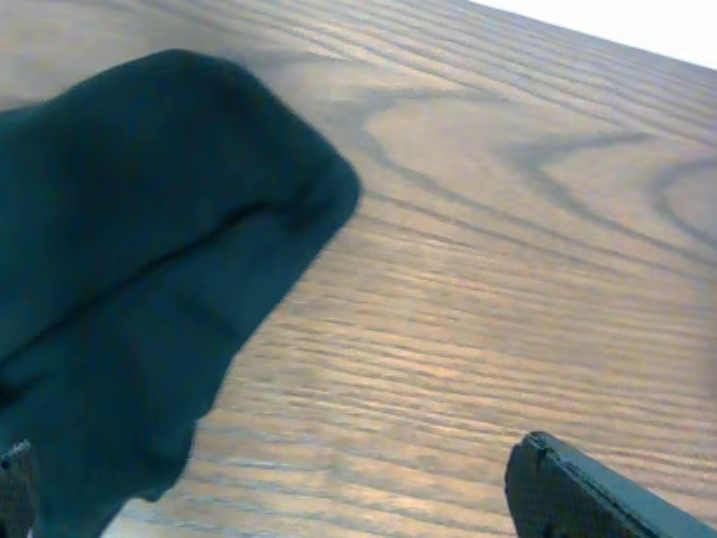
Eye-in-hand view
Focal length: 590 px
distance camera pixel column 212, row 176 Roughly 257 mm.
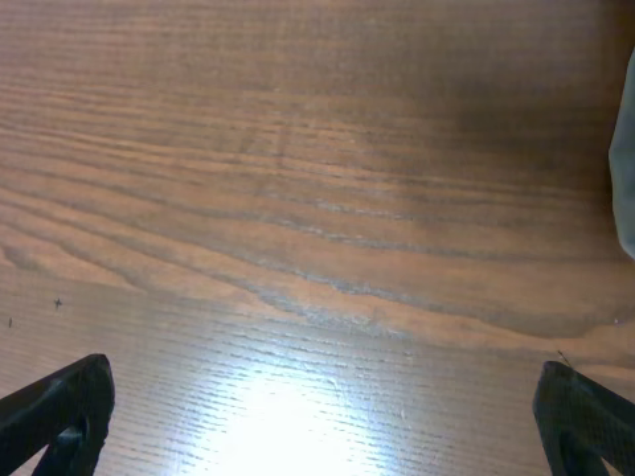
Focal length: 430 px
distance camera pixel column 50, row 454 Roughly 83 mm.
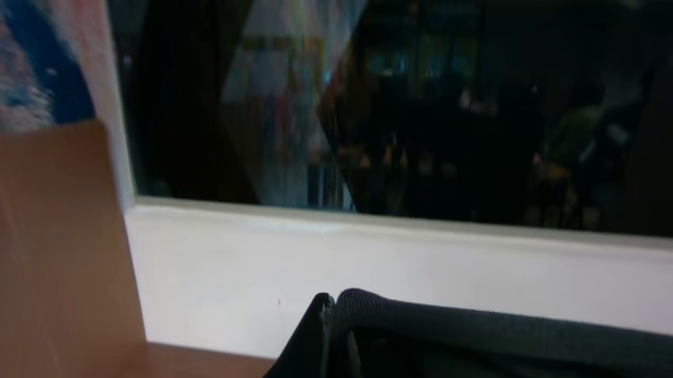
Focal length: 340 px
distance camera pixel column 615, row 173 Roughly 639 mm.
